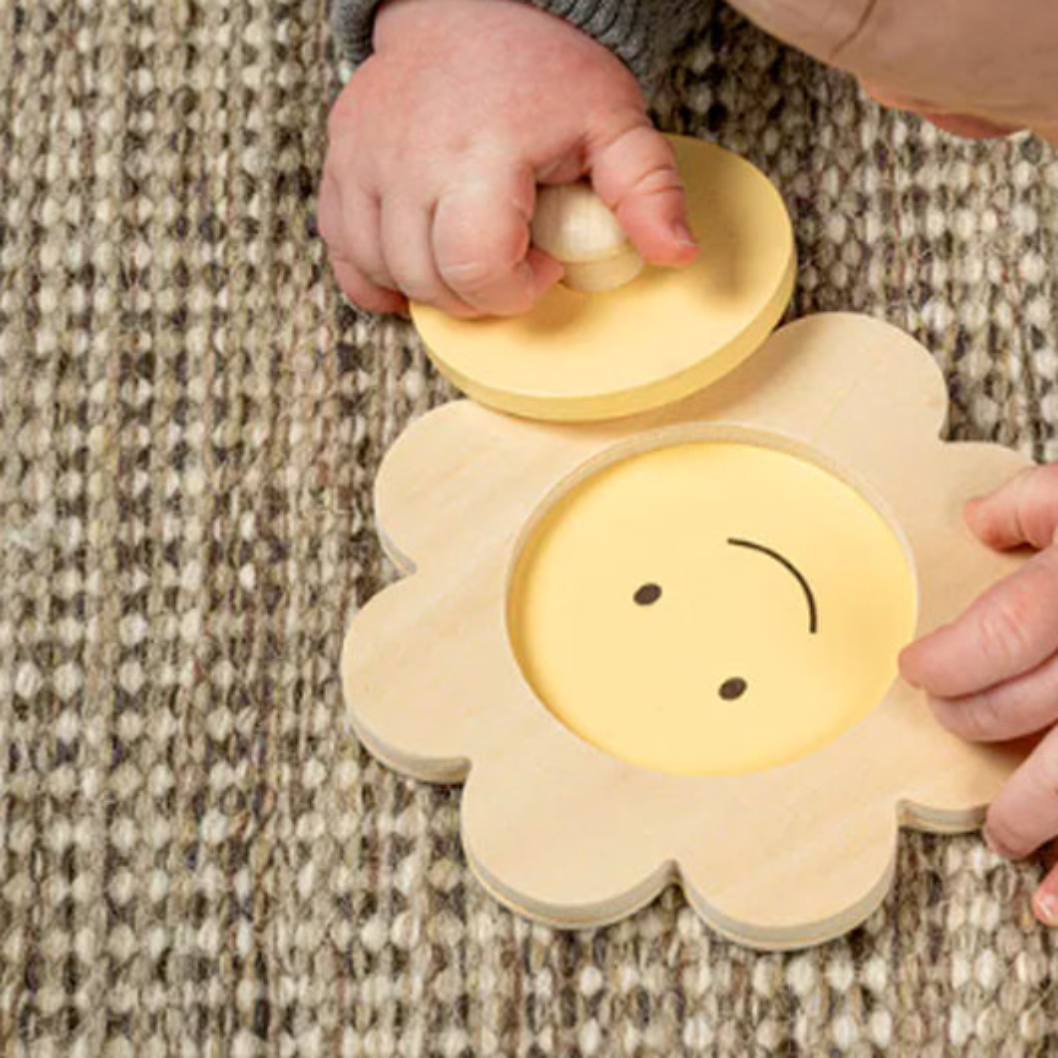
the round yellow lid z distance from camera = 549 mm
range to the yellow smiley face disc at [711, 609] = 528 mm
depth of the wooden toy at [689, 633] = 525 mm
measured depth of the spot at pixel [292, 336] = 567 mm
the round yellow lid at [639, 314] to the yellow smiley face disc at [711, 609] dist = 53 mm
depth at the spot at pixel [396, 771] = 525 mm
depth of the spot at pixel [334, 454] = 555 mm
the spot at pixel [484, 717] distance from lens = 514 mm
